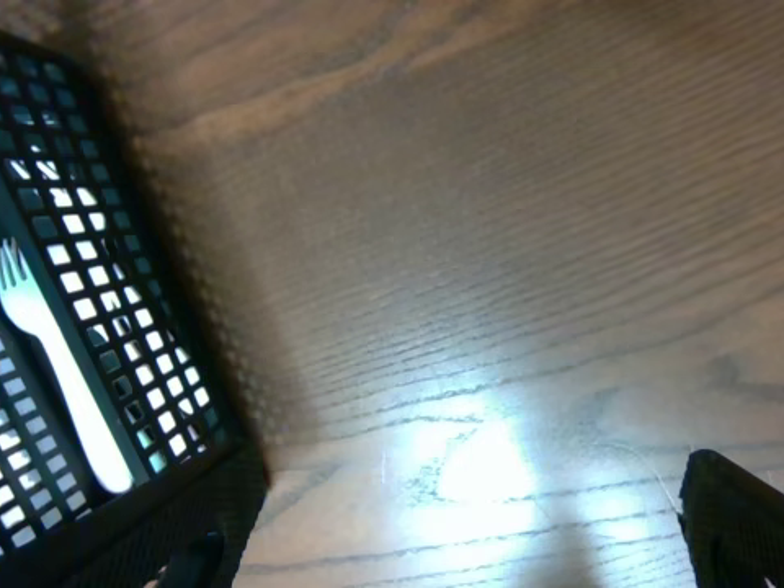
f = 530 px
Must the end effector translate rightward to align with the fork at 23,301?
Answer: no
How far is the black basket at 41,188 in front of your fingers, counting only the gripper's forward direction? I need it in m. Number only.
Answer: 0.14
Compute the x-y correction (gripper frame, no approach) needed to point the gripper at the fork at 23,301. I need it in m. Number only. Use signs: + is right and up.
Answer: [-0.24, -0.05]
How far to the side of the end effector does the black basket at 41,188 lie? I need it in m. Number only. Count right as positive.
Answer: -0.18
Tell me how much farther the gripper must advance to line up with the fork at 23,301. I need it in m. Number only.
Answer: 0.18
